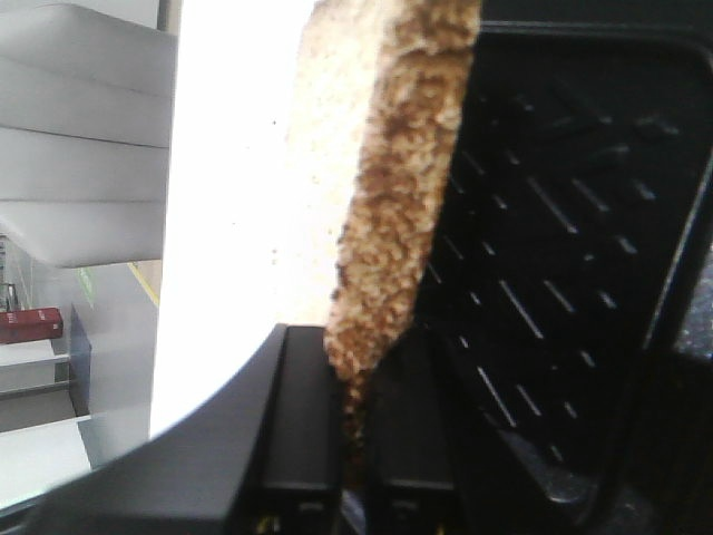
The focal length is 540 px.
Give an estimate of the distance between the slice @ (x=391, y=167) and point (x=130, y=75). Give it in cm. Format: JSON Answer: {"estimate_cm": 108.5}
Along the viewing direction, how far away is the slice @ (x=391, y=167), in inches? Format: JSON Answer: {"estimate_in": 3.6}
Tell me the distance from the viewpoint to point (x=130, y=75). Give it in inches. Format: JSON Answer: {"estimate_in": 40.9}
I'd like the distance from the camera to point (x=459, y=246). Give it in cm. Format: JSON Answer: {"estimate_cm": 14.9}
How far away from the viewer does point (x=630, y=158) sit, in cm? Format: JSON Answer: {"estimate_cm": 11.0}
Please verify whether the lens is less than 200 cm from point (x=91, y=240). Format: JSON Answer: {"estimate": true}
